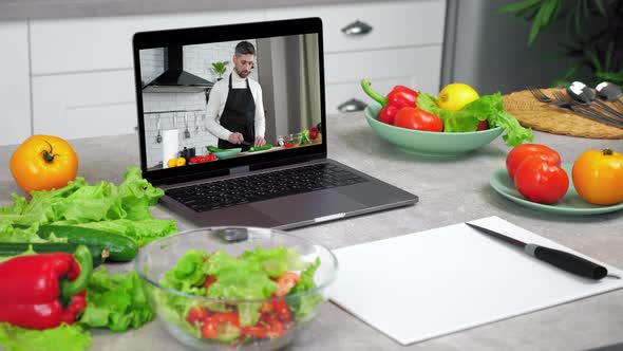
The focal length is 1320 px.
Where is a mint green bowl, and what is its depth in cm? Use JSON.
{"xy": [429, 137], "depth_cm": 208.6}
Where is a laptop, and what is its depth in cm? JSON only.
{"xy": [285, 128], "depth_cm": 201.4}
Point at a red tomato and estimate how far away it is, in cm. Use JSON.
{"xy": [527, 152], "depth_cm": 193.7}
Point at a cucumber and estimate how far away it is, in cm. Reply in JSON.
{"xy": [94, 239], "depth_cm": 164.4}
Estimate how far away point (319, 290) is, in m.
1.468
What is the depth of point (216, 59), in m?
1.930
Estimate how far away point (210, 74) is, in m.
1.922
